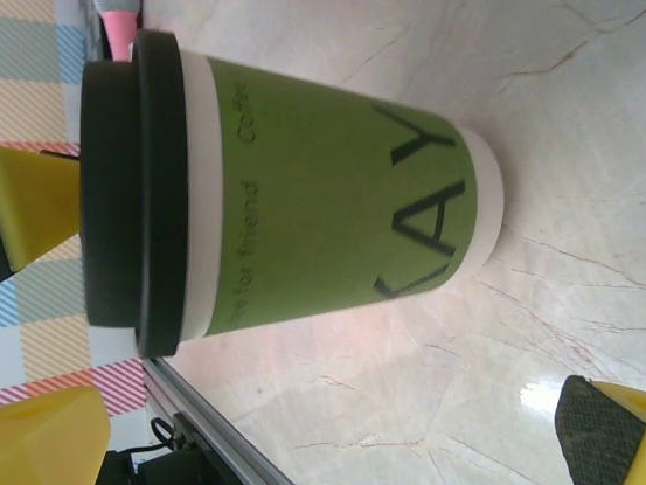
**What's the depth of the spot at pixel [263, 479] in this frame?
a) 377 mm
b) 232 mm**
a

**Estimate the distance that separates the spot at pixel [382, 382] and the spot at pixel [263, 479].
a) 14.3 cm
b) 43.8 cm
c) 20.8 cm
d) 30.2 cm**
c

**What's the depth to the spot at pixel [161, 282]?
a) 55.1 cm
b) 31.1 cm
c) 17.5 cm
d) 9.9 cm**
d

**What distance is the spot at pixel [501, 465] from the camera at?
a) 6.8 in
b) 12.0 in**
a

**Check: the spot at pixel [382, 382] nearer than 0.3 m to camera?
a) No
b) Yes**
b

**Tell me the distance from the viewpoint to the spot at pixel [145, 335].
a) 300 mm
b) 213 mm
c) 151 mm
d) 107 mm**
d

